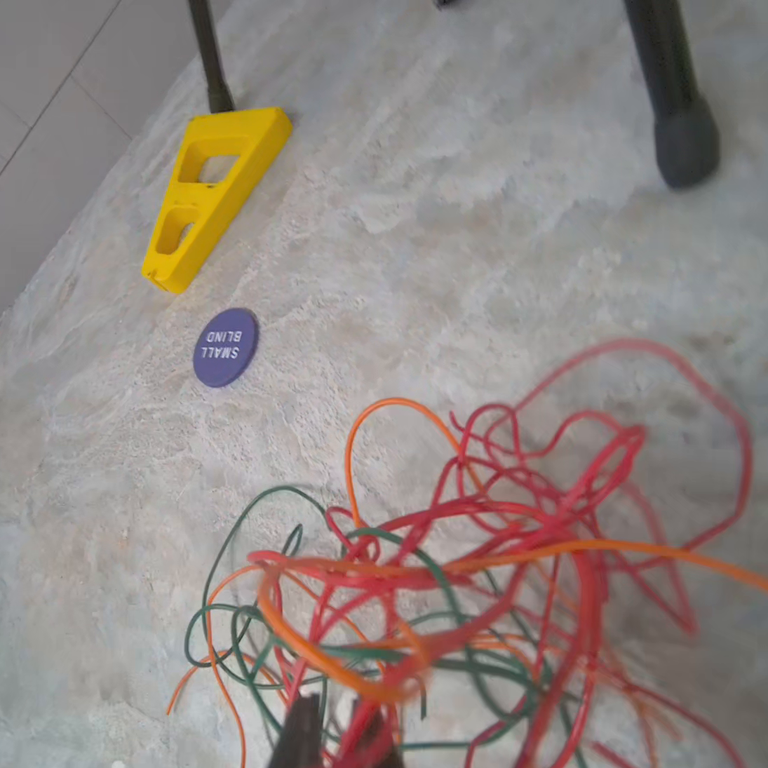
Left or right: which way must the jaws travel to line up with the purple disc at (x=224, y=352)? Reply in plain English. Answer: Measured against the claw, the purple disc at (x=224, y=352) lies left.
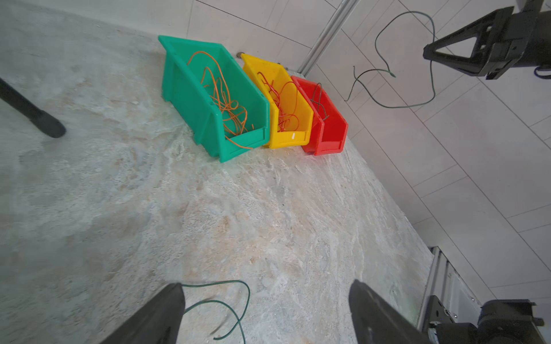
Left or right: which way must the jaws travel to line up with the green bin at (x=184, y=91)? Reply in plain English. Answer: Measured against the claw, the green bin at (x=184, y=91) lies left.
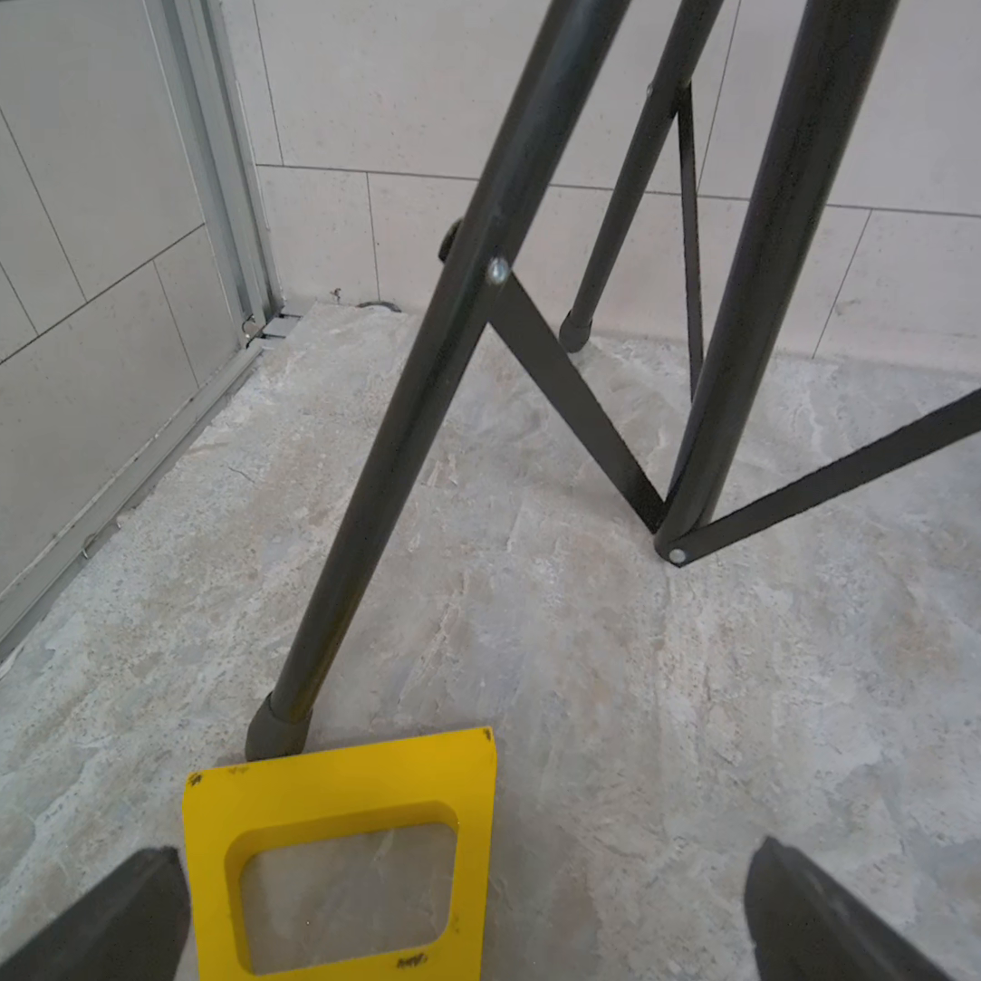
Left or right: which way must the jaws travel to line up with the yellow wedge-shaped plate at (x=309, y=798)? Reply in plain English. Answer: Measured against the claw, the yellow wedge-shaped plate at (x=309, y=798) lies left.
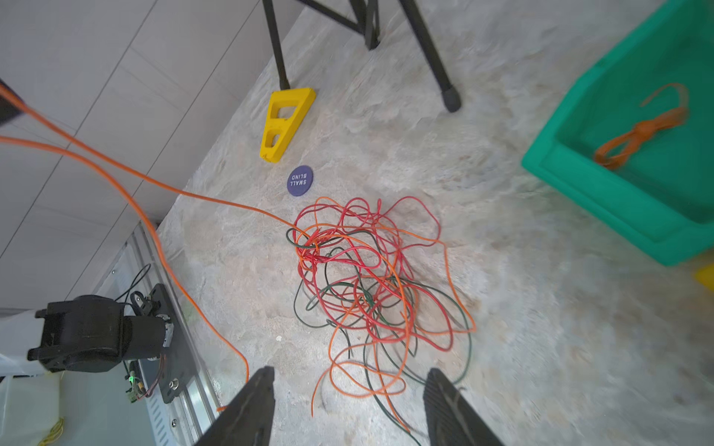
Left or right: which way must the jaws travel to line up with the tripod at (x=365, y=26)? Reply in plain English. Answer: Measured against the claw, the tripod at (x=365, y=26) lies right.
